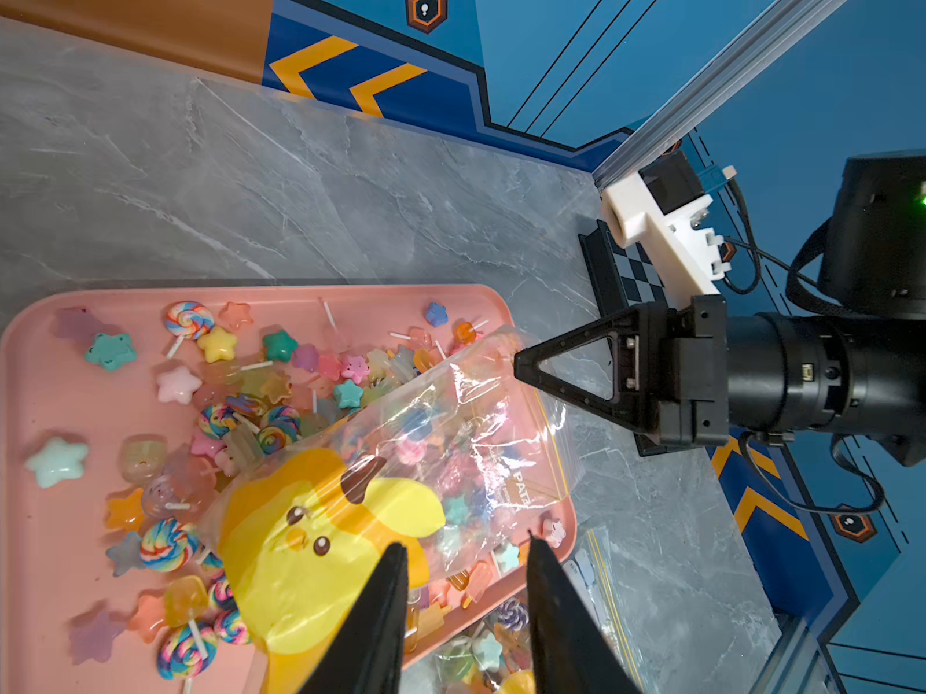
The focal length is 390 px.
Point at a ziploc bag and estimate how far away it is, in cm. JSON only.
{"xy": [445, 466], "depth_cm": 20.5}
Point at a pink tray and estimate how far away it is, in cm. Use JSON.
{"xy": [59, 396], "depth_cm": 22.2}
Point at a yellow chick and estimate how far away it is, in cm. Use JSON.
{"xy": [314, 521], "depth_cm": 16.8}
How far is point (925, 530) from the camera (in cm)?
46.6
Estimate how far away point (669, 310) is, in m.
0.211
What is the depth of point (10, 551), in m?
0.190
